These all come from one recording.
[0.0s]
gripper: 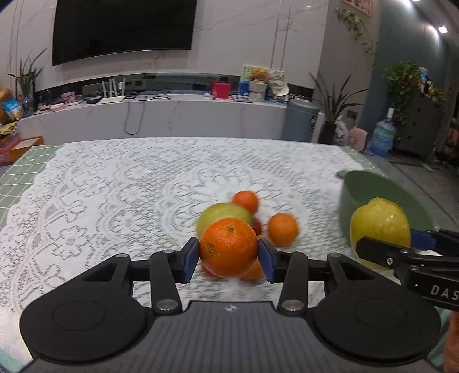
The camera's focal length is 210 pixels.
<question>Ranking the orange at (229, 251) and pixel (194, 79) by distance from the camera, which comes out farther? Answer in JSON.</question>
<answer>{"answer": "pixel (194, 79)"}</answer>
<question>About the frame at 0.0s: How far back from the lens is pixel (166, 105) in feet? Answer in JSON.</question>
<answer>{"answer_ft": 4.7}</answer>
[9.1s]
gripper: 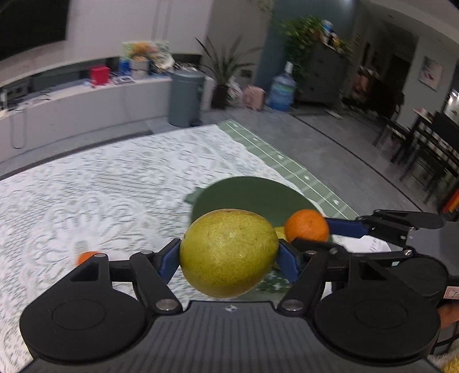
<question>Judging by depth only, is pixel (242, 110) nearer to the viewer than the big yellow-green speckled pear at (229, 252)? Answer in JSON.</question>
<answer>{"answer": false}</answer>
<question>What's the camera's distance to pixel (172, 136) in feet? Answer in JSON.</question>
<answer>{"answer_ft": 1.8}</answer>
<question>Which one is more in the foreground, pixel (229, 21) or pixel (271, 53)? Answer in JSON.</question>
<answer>{"answer": "pixel (229, 21)"}</answer>
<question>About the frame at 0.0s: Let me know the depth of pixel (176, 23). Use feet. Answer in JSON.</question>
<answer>{"answer_ft": 4.0}</answer>
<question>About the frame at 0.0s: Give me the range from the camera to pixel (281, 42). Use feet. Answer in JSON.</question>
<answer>{"answer_ft": 5.0}</answer>
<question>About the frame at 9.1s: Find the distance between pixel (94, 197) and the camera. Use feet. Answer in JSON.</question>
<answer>{"answer_ft": 1.1}</answer>
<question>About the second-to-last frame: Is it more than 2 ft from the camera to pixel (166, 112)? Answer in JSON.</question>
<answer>{"answer": true}</answer>
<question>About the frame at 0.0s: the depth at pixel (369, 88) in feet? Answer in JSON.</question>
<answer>{"answer_ft": 6.2}</answer>
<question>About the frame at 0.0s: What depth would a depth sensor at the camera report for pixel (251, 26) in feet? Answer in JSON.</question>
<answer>{"answer_ft": 4.6}</answer>
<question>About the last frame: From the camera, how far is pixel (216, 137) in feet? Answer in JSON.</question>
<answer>{"answer_ft": 2.0}</answer>
